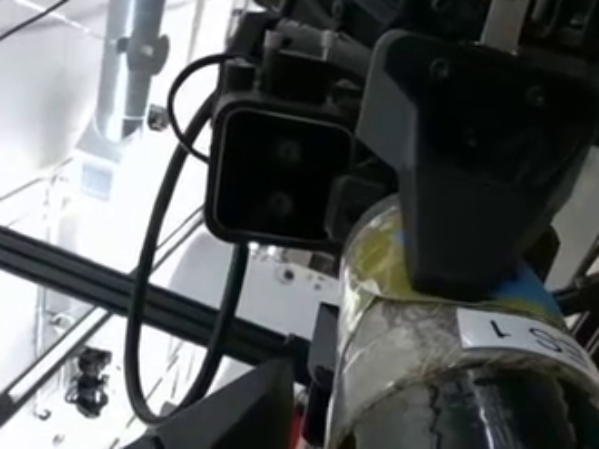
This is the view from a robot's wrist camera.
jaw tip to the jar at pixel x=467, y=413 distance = 0.040 meters
